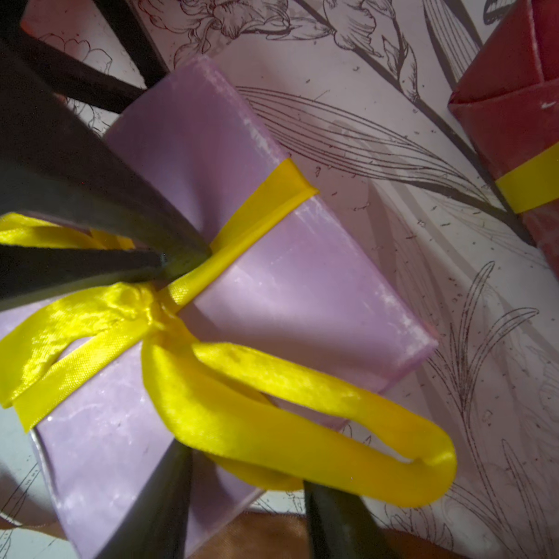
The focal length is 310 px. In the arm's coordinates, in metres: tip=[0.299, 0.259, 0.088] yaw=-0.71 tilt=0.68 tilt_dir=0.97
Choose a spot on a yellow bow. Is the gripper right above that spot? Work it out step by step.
Yellow bow: pixel (290, 421)
Going straight down, the gripper lands at: (246, 452)
Offset right in the image: about 0.012 m
Offset up in the image: about 0.013 m
Image right, in the arm's axes = (cos(yaw), sin(yaw)) = (cos(-0.71), sin(-0.71)) = (0.758, -0.652)
Image up, in the arm's axes = (-sin(yaw), cos(yaw)) = (0.652, 0.758)
Move = offset right * image right + offset up * image up = 0.012 * (0.758, -0.652) + 0.013 * (0.652, 0.758) = (0.018, 0.002) m
New position = tip + move = (0.299, 0.259) + (0.018, 0.002) = (0.317, 0.261) m
Distance to move = sqrt(0.018^2 + 0.002^2) = 0.018 m
Lined up (within 0.02 m)? 0.018 < 0.02, so yes
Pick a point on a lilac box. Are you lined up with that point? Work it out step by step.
Lilac box: pixel (294, 290)
Going straight down, the gripper lands at: (246, 452)
Offset right in the image: about 0.016 m
Offset up in the image: about 0.046 m
Image right, in the arm's axes = (cos(yaw), sin(yaw)) = (cos(-0.71), sin(-0.71)) = (0.758, -0.652)
Image up, in the arm's axes = (-sin(yaw), cos(yaw)) = (0.652, 0.758)
Move = offset right * image right + offset up * image up = 0.016 * (0.758, -0.652) + 0.046 * (0.652, 0.758) = (0.042, 0.024) m
New position = tip + move = (0.299, 0.259) + (0.042, 0.024) = (0.341, 0.283) m
Distance to move = sqrt(0.042^2 + 0.024^2) = 0.048 m
Lined up (within 0.02 m)? 0.048 >= 0.02, so no
